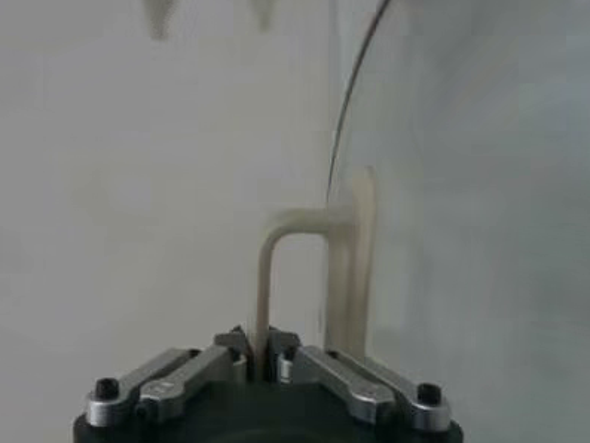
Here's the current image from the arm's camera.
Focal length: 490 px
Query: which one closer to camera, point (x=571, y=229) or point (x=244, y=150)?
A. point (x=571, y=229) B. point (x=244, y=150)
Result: A
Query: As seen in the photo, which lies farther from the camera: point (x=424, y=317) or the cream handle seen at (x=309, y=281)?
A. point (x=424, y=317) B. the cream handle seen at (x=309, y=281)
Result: B
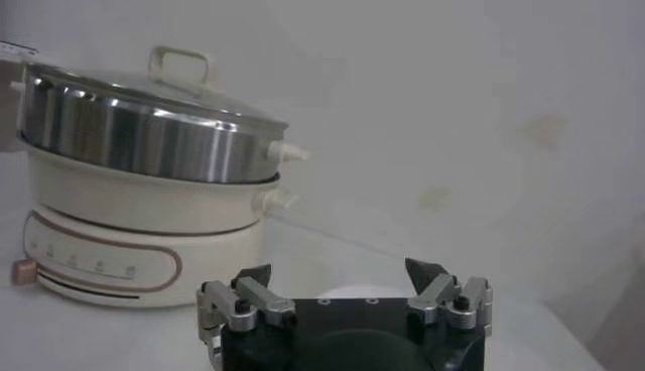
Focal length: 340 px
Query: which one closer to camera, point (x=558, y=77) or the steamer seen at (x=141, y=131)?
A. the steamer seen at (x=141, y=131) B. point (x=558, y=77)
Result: A
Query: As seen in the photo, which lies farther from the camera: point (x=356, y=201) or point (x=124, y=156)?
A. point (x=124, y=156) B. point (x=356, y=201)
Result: B
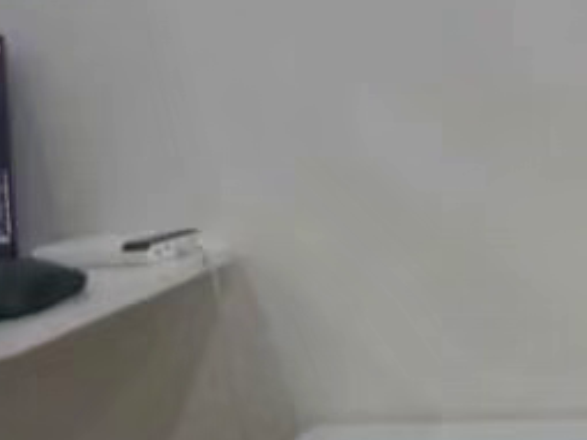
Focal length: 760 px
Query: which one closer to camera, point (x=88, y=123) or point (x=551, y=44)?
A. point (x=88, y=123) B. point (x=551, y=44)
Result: B
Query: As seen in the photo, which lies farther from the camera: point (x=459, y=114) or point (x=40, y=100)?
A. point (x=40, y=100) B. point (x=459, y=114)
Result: A
